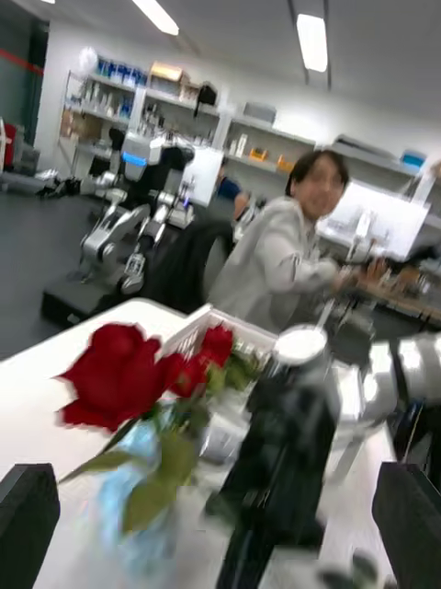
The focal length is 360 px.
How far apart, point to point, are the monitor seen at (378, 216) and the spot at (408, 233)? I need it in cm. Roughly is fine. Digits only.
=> 23
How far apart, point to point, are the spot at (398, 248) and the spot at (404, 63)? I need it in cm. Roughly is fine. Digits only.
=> 295
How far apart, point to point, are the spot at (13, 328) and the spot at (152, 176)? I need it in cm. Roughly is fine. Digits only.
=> 123
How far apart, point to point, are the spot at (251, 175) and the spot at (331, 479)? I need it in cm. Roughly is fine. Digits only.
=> 551
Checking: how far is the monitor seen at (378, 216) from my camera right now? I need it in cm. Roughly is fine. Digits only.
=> 248
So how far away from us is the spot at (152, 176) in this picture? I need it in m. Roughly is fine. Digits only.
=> 2.11
